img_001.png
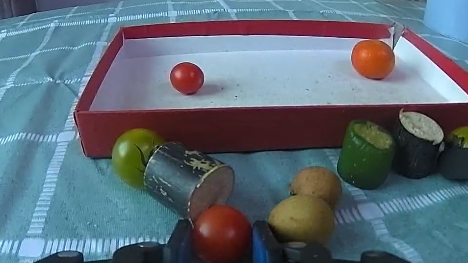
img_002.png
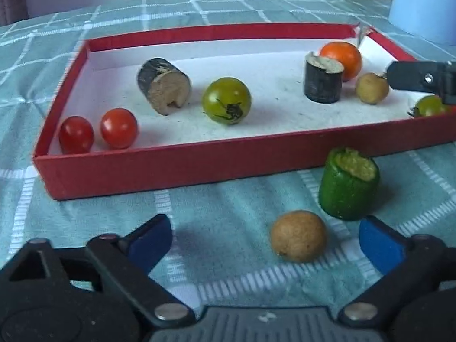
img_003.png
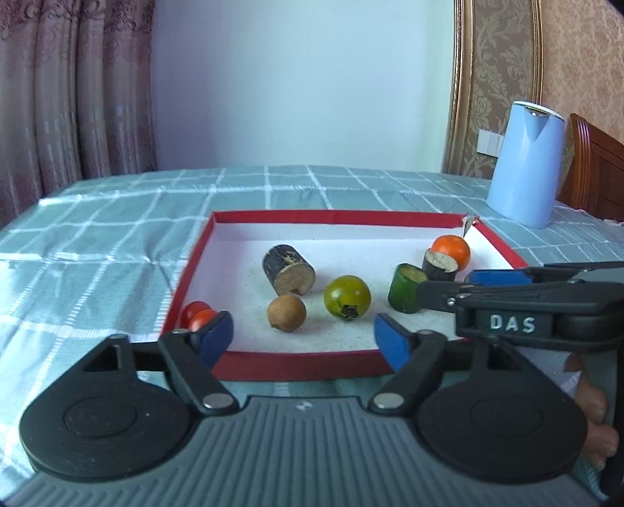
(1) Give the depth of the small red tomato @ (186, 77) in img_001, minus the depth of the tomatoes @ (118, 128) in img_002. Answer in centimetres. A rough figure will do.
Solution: 9 cm
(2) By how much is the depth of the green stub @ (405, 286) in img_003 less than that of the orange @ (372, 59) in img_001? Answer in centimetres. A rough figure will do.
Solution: 10 cm
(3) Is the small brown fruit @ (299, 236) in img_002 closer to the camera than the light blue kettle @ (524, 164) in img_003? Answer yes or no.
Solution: Yes
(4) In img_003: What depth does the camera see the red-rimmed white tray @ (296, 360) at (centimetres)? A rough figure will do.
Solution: Roughly 15 cm
